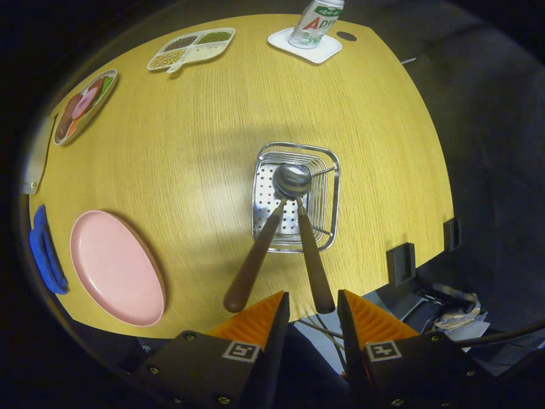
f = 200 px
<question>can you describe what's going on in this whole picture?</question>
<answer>a gripper with orange fingers is reaching over a light wood-grain table. in the middle there's a metal wire basket with two dark-handled utensils resting in it, and a pink oval plate sits off to the left. further back there's a divided tray of small foods, a plate of colorful items and a can on a white dish.</answer>
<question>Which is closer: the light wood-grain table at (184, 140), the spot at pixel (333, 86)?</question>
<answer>the light wood-grain table at (184, 140)</answer>
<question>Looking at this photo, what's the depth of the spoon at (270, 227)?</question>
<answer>roughly 16.5 cm</answer>
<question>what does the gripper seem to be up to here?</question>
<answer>probably handling utensils in a metal basket</answer>
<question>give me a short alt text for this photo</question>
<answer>a gripper's view of a wooden table with a metal basket, two long-handled utensils, a pink plate and a can.</answer>
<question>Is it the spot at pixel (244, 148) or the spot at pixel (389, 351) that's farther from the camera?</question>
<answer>the spot at pixel (244, 148)</answer>
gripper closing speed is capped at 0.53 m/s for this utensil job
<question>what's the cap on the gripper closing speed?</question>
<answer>it's capped at 0.53 m/s.</answer>
